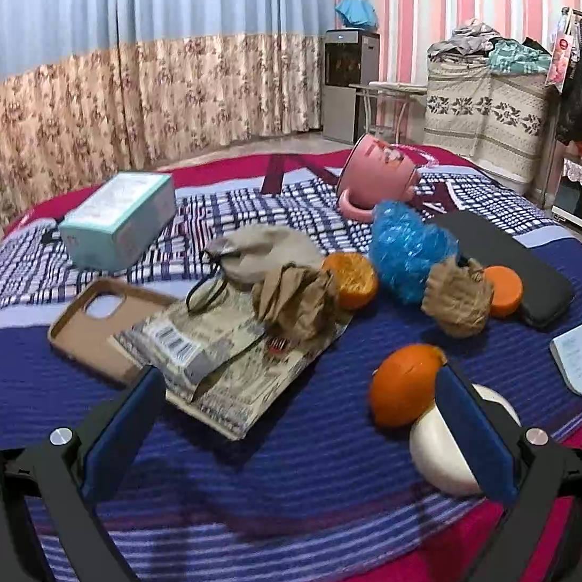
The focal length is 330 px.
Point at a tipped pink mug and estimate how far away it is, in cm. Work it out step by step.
Pixel: (375, 174)
Edges: (342, 169), (412, 199)
Apparent size = √((412 − 342)² + (199 − 169)²) = 76 px
Real size ≈ 7.6 cm
Depth = focal length × real size / apparent size = 330 × 7.6 / 76 = 33.0 cm
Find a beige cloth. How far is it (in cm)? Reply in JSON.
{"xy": [265, 250], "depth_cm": 25.0}
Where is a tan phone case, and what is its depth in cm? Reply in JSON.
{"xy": [101, 321], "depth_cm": 21.0}
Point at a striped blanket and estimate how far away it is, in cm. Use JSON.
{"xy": [298, 471], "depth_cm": 13.5}
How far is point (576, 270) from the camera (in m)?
0.25
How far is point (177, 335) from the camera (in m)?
0.18
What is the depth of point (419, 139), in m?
2.26
